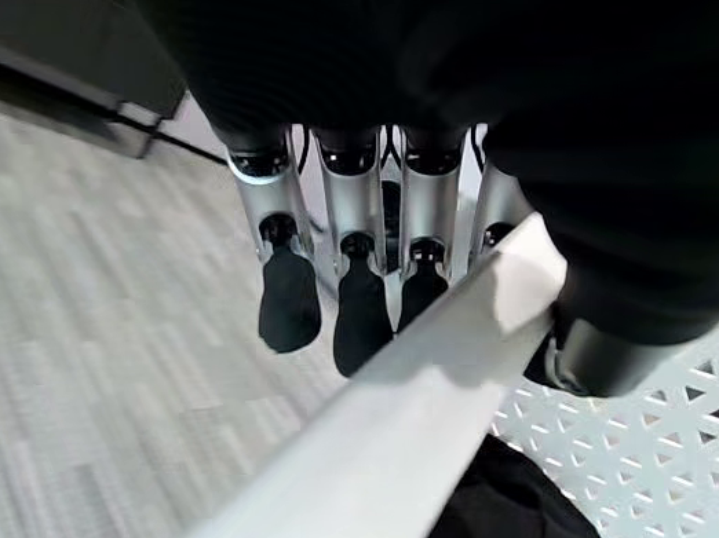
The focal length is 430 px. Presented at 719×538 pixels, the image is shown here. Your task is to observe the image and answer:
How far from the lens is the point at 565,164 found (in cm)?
6.2

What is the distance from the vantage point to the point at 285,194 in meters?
0.131

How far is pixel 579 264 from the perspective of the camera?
7.7 cm

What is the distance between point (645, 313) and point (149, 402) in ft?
3.203

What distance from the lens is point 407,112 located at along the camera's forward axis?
7.7cm

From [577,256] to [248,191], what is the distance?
91 mm

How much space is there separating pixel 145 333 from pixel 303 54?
1.091 metres

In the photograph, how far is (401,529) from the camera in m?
0.066

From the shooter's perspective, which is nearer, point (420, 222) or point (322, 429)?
point (322, 429)

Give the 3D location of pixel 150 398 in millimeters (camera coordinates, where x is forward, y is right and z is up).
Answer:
(899, -419, -264)

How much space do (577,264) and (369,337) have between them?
0.231ft

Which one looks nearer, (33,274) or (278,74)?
(278,74)

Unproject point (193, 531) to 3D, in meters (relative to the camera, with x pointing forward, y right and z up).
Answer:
(0.063, -0.024, -0.039)

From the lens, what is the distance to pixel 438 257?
0.145m

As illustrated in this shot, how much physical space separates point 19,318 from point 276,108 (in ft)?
3.520

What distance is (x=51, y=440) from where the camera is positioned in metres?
0.738

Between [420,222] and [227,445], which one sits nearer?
[420,222]

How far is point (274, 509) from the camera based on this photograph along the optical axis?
0.208ft

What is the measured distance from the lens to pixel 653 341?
7.7 cm

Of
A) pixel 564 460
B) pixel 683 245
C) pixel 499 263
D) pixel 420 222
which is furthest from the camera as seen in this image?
pixel 564 460

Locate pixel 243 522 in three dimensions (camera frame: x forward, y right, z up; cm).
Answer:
(6.3, -1.7, -3.7)

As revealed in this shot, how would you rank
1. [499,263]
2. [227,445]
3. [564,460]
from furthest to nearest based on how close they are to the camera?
[227,445] > [564,460] > [499,263]
